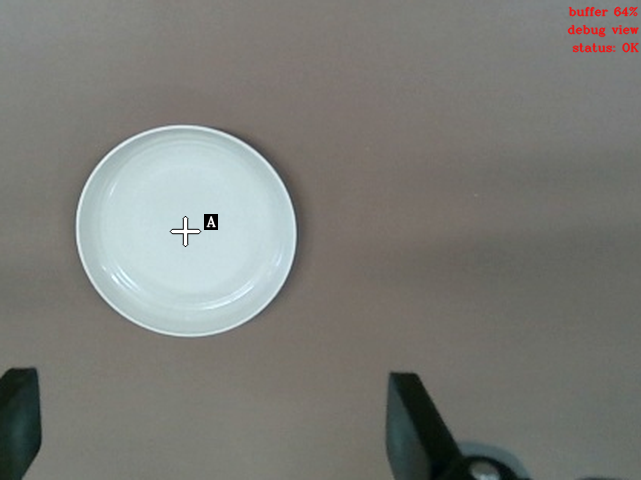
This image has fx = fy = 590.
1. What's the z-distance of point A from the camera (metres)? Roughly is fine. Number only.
0.55
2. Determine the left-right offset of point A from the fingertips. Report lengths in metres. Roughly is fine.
left by 0.05
